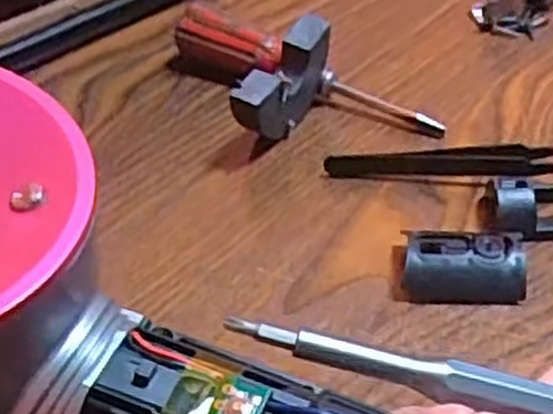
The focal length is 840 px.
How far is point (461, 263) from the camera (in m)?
0.296
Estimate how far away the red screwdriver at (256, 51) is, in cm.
38.6
